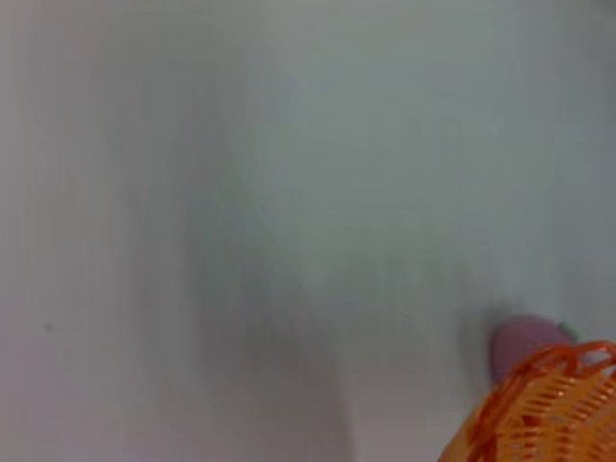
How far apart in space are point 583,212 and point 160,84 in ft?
1.270

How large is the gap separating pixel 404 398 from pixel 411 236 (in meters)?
0.087

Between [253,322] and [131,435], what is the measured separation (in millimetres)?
65

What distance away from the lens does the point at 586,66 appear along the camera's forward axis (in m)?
0.547

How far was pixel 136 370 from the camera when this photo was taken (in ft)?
0.672

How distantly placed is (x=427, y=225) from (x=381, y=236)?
0.140 feet

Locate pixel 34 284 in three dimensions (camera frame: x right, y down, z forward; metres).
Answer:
(-0.085, 0.016, 0.187)

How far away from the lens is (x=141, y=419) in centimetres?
20.3

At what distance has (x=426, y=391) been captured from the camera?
31.0 cm

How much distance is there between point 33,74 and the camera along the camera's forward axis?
7.88 inches

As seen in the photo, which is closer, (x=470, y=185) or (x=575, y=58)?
(x=470, y=185)

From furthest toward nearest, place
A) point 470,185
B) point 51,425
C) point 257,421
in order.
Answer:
point 470,185 > point 257,421 > point 51,425

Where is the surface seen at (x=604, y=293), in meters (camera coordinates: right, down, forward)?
(0.252, 0.049, 0.491)

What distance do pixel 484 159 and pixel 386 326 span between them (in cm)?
15.8

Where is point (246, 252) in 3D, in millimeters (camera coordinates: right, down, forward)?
(-23, 8, 246)

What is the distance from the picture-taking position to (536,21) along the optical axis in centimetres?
48.6

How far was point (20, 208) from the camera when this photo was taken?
0.189 metres

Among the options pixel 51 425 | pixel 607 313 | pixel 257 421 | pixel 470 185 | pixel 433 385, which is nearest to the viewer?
pixel 51 425

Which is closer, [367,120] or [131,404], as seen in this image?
[131,404]

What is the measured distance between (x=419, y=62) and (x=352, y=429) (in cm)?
22.0

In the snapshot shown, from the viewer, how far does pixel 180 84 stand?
239 mm

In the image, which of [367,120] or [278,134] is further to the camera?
[367,120]

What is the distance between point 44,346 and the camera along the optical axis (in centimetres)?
18.6
